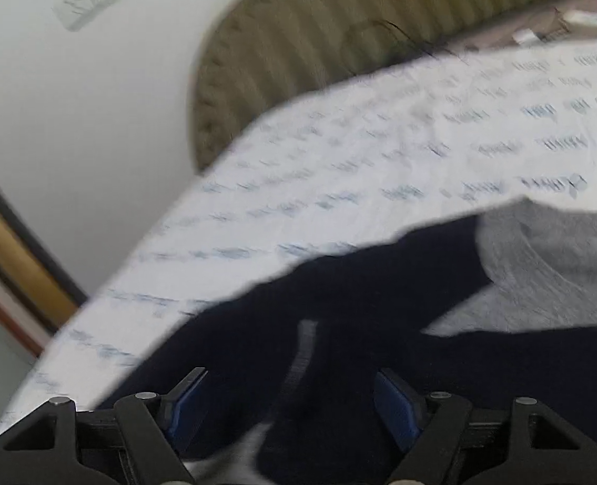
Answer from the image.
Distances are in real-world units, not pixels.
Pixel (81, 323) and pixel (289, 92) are 65.9 centimeters apart.
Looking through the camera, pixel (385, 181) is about 34.0 centimeters away.
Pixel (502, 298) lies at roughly 18.1 centimeters from the camera.
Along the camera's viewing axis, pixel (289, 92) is 85.2 centimeters out.
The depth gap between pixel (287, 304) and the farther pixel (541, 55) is 16.6 centimeters.
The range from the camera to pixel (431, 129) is 37.8 centimeters.
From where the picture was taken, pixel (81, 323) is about 41.4 centimeters away.
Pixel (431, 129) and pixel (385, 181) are 9.4 centimeters apart.
